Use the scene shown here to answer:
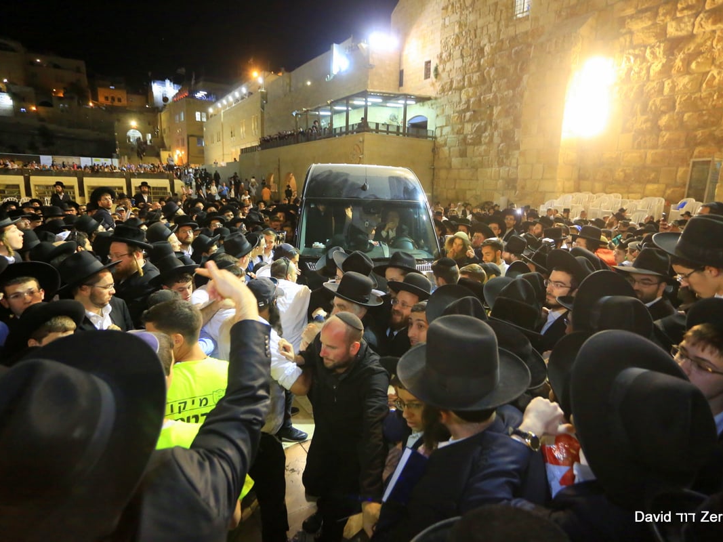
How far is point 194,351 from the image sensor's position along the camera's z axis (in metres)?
2.40

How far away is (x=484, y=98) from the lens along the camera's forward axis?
18.6m

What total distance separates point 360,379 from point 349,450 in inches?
20.2

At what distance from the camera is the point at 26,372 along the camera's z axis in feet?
2.95

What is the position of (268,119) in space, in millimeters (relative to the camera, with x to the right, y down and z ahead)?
(-9400, -15365, 39936)

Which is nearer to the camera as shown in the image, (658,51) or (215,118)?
(658,51)

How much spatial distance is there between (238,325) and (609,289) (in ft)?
8.70

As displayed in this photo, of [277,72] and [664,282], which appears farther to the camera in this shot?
[277,72]

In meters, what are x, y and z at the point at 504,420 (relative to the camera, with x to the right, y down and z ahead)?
(0.77, 0.80, 2.08)

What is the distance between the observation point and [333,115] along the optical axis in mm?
31354

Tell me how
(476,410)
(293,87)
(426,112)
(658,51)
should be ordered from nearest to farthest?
1. (476,410)
2. (658,51)
3. (426,112)
4. (293,87)

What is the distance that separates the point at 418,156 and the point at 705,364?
20.8 metres

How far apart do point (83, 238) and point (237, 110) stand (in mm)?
46115

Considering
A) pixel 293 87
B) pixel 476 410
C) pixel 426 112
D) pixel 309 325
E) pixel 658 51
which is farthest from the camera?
pixel 293 87

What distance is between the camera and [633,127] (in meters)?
13.3

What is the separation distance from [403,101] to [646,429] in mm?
24868

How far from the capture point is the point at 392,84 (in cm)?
2498

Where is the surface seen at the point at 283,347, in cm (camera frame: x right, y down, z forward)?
(-56, 55, 281)

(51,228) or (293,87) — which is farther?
(293,87)

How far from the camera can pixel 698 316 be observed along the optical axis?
6.85 feet

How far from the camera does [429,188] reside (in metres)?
21.8

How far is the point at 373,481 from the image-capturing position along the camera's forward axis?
88.7 inches

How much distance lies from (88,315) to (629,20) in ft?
55.9
